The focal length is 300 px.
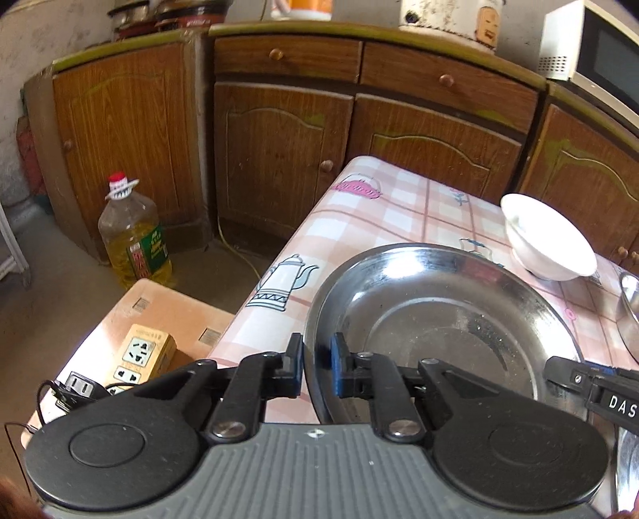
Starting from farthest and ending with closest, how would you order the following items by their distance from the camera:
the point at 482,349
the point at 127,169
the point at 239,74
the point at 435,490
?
the point at 127,169, the point at 239,74, the point at 482,349, the point at 435,490

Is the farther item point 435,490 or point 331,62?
point 331,62

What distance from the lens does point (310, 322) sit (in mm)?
163

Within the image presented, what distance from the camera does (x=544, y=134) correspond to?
43.7 cm

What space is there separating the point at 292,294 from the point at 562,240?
376 millimetres

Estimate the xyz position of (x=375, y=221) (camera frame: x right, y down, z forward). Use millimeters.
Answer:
(68, -61, 348)

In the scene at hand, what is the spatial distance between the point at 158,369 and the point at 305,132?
0.585m

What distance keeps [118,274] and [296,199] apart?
0.576 m

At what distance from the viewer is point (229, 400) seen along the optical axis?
0.071 m

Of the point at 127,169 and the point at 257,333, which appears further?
the point at 127,169

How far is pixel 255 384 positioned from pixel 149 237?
773mm

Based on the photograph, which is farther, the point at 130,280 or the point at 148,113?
the point at 130,280

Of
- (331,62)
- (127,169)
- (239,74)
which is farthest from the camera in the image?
(127,169)

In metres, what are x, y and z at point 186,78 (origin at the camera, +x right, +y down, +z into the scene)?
(-0.340, -0.499, 0.594)

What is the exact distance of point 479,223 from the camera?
1.262ft

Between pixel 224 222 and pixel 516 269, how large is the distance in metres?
0.841

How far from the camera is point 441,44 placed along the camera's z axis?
42.2cm

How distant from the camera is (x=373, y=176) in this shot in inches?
17.05

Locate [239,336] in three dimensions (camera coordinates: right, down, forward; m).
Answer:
(-0.059, 0.048, 0.215)

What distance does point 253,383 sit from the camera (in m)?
0.081

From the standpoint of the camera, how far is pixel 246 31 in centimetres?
51.7

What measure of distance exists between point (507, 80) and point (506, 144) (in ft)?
0.470

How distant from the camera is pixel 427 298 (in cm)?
21.3
